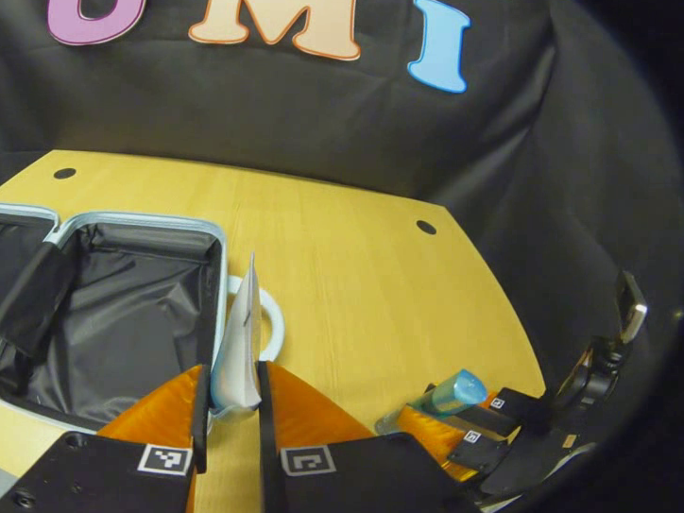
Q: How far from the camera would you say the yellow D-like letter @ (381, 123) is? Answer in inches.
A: No yellow D-like letter in view, so I can't say.
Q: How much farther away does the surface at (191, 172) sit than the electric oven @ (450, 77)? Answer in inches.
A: I can't see the electric oven here.
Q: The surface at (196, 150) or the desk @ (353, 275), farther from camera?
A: The surface at (196, 150).
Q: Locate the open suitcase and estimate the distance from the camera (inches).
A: (79, 313), 9.6 inches
